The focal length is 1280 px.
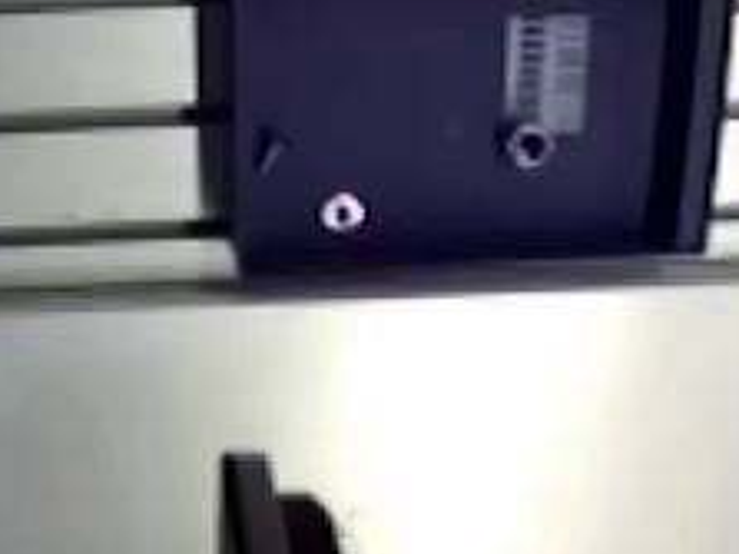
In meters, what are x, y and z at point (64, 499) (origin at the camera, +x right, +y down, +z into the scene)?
(-0.137, 0.101, 0.557)

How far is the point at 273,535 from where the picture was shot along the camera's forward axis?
5.54 inches

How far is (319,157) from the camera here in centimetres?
52.2

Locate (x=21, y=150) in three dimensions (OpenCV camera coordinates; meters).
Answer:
(-0.140, -0.052, 0.499)

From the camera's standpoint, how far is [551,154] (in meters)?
0.54

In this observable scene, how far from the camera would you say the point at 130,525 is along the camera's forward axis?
22.47 inches

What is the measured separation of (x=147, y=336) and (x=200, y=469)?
0.07m

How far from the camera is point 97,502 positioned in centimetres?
56.1

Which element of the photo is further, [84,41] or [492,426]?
[492,426]

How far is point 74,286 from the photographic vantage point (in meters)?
0.53

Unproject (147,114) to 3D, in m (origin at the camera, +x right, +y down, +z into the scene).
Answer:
(-0.090, -0.067, 0.511)

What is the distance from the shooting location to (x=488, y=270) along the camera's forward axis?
563 mm

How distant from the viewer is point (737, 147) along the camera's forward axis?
0.57 metres

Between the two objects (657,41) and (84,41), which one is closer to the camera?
(84,41)

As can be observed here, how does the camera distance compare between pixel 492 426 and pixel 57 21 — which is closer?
pixel 57 21

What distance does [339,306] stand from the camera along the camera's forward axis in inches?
21.52

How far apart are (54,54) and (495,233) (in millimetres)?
202

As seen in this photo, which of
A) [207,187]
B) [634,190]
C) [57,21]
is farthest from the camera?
[634,190]

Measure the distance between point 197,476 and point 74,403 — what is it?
0.07 metres

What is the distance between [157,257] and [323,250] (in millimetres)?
70

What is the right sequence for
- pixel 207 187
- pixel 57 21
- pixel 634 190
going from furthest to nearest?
pixel 634 190 > pixel 207 187 > pixel 57 21

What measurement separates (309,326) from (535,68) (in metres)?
0.15

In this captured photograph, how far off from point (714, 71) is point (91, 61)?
25.8 centimetres
